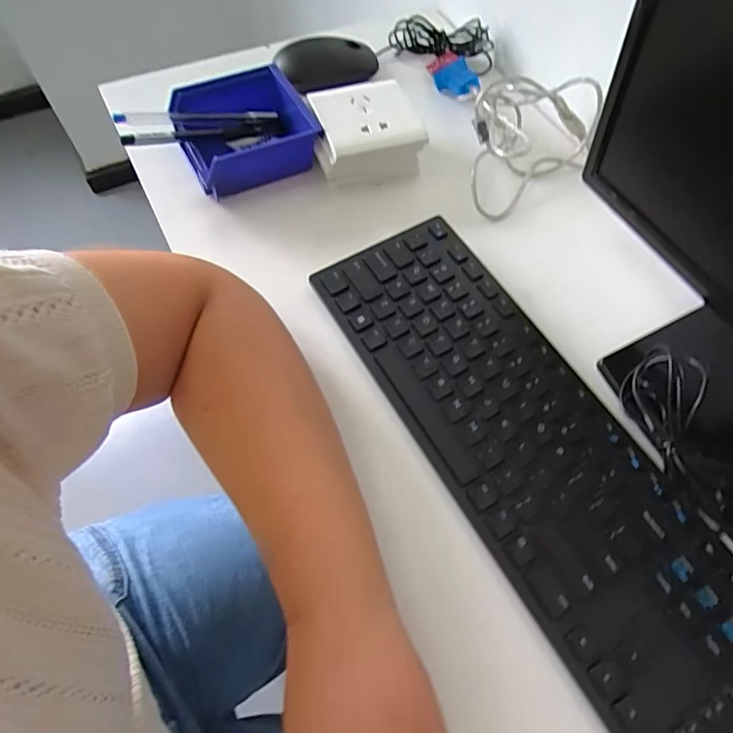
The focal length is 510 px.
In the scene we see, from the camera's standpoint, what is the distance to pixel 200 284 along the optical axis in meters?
0.318

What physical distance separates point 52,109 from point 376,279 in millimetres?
1297

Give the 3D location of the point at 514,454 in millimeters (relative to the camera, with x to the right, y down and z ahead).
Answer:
(98, 58, 339)

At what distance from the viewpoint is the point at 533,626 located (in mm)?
295

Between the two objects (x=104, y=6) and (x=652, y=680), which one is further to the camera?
(x=104, y=6)

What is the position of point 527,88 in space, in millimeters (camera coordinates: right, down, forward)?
(145, -250, 463)

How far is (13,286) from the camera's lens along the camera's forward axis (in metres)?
0.237

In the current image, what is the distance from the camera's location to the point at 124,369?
27.5 cm

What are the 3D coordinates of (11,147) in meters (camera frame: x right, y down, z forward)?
(-0.984, -0.607, 1.425)

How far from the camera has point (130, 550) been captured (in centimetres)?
48.7

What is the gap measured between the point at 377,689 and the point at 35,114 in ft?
5.339

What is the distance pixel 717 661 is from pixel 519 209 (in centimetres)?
36.4

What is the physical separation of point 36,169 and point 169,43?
1.998 ft

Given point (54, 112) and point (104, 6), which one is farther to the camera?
point (54, 112)

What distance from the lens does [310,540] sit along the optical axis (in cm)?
26.8

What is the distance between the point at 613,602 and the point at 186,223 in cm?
44.0

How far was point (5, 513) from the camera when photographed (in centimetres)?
24.3

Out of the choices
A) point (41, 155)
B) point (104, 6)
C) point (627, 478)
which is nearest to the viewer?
point (627, 478)

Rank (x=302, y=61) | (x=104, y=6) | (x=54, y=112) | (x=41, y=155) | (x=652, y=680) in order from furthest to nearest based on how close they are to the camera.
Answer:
(x=41, y=155) > (x=54, y=112) > (x=104, y=6) > (x=302, y=61) > (x=652, y=680)

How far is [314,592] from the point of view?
25.9 cm

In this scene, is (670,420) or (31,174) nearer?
(670,420)

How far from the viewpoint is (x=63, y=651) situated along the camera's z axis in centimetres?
26.6

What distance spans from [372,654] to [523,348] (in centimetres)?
22.5
